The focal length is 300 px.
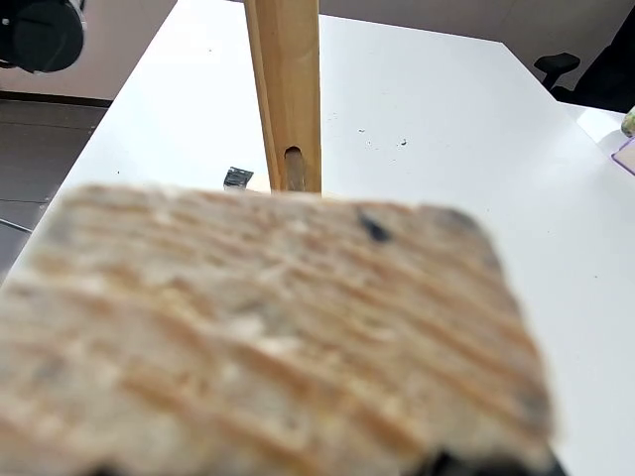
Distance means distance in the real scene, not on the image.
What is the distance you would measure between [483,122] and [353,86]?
0.752 ft

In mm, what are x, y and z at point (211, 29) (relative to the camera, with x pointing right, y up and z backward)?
(-188, 435, -580)

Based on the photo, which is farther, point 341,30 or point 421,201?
point 341,30

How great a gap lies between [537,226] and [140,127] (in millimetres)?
518

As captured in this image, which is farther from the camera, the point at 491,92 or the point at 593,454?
the point at 491,92

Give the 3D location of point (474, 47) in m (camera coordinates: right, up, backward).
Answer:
(0.383, 0.484, -0.698)

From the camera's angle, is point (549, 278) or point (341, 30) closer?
point (549, 278)

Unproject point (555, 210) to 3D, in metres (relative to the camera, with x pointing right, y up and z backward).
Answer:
(0.328, 0.060, -0.403)

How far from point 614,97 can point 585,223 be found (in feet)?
4.118

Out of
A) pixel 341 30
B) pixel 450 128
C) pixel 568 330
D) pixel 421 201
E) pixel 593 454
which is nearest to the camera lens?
pixel 593 454

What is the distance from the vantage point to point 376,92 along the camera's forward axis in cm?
52.1

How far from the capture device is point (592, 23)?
1152mm

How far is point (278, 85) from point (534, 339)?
318mm

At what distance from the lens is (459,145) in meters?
0.463

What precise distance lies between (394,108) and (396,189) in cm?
19.8

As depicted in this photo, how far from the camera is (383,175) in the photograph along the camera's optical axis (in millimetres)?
397

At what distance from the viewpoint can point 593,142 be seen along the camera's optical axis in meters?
0.527

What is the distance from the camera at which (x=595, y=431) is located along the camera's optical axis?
0.798ft

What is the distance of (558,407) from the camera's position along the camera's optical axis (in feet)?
0.823

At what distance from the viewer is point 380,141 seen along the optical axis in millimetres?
441

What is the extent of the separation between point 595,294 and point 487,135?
0.289 m

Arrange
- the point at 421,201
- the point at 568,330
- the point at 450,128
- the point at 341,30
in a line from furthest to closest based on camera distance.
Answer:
the point at 341,30 > the point at 450,128 > the point at 421,201 > the point at 568,330

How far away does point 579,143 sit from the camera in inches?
20.41
